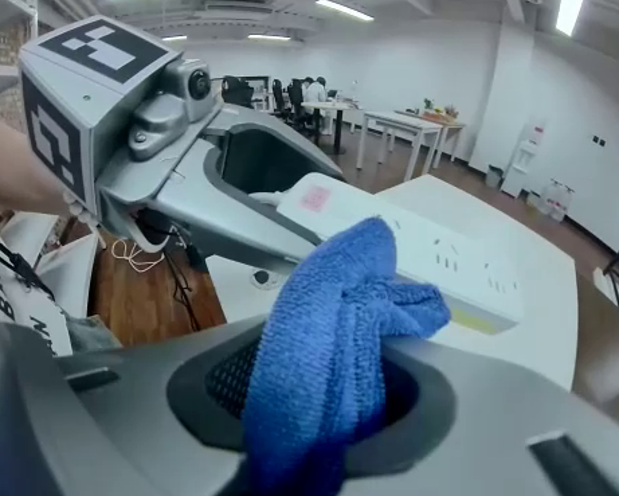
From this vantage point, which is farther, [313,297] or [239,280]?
[239,280]

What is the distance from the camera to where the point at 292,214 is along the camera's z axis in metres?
0.112

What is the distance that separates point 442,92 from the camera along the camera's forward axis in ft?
8.246

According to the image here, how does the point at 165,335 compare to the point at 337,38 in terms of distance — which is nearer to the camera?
the point at 165,335

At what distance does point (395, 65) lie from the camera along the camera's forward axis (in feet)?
9.212

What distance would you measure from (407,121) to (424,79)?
210.6 centimetres

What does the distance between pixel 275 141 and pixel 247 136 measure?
0.021 metres

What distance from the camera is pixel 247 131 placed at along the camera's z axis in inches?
4.72

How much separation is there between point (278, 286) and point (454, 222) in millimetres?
473

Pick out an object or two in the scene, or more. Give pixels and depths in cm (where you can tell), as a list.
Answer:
- strip (418, 253)
- bunched blue cloth (330, 339): 6.6 cm

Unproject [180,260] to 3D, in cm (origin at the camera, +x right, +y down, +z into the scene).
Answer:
(-96.0, 11.2, 137.8)

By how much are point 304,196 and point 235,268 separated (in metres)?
0.278

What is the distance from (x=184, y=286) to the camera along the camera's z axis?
4.009 ft

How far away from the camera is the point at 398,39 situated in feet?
8.092

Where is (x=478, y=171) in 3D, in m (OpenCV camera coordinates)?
(2.870, -1.198, 2.641)

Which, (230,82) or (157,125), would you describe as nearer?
(157,125)

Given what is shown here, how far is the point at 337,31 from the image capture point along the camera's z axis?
3162 mm

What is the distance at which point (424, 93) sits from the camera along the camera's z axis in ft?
9.002
